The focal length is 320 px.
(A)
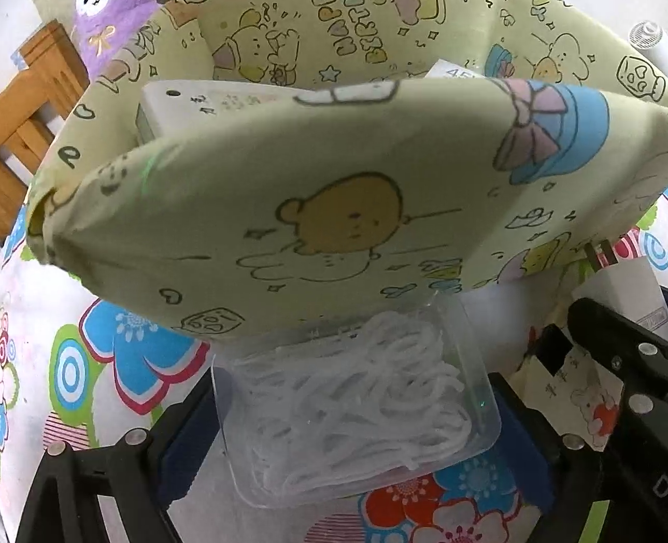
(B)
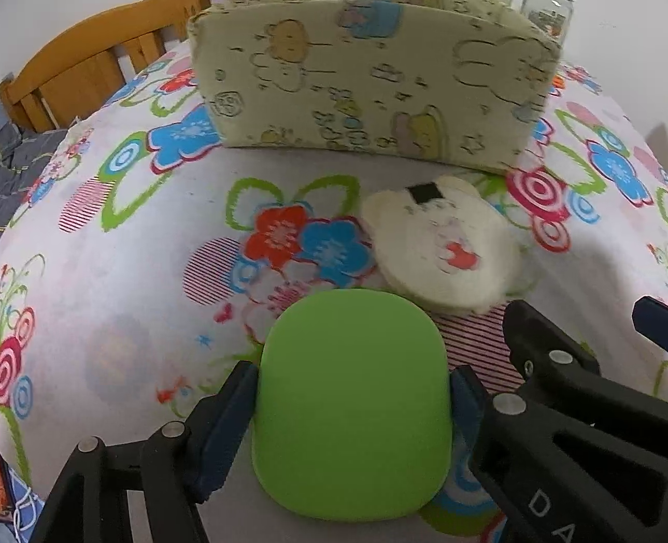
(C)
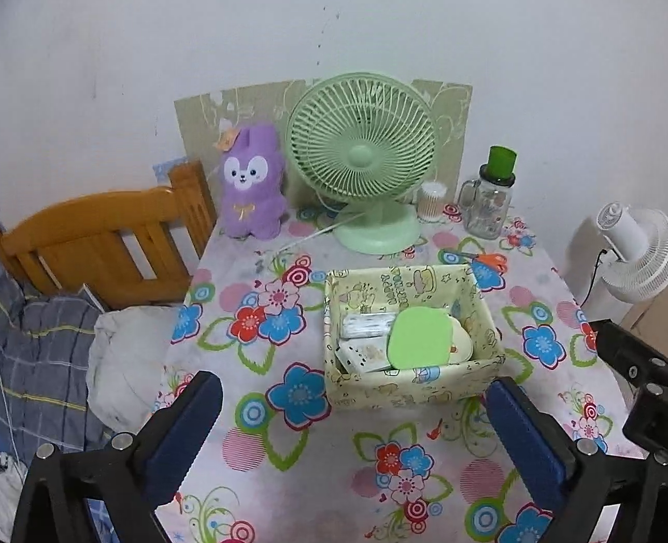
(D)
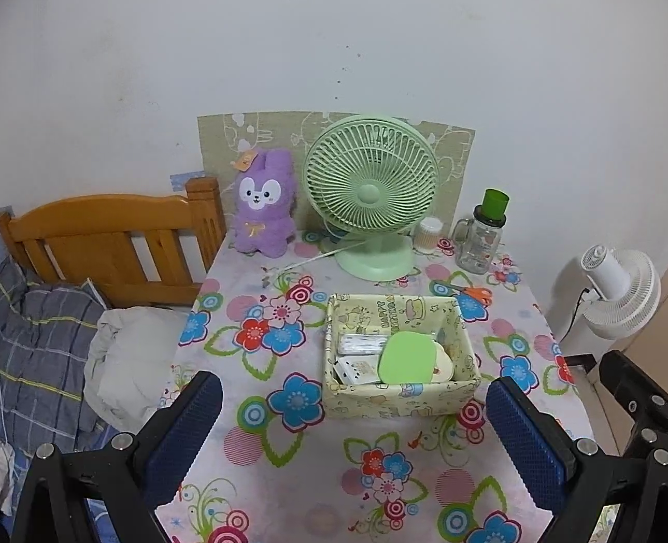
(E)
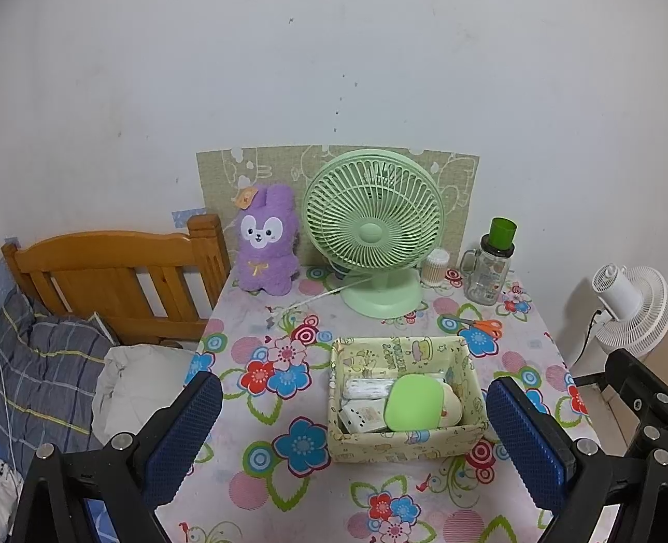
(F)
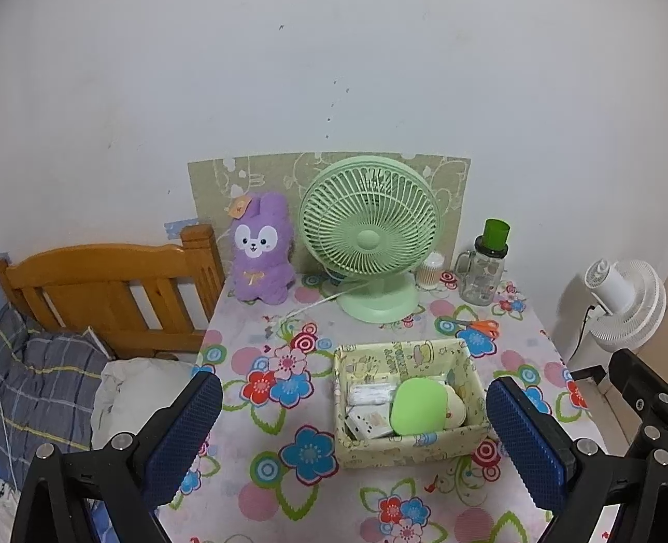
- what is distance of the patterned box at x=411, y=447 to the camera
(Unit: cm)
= 32.4
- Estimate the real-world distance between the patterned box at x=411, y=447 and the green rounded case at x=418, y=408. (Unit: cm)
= 6.6
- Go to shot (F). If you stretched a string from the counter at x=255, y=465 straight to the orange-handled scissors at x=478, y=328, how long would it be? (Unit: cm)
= 48.4
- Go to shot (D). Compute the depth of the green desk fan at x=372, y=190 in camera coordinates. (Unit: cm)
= 46.2
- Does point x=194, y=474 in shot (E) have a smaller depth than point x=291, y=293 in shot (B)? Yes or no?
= No.
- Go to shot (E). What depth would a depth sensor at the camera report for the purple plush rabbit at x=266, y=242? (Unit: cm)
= 62.0
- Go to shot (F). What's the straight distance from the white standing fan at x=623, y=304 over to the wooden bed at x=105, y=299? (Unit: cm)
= 147.0
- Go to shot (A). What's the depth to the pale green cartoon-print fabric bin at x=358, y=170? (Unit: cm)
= 4.2
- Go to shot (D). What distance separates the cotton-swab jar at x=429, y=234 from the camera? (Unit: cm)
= 67.8
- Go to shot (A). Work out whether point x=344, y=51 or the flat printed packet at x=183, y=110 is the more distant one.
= point x=344, y=51
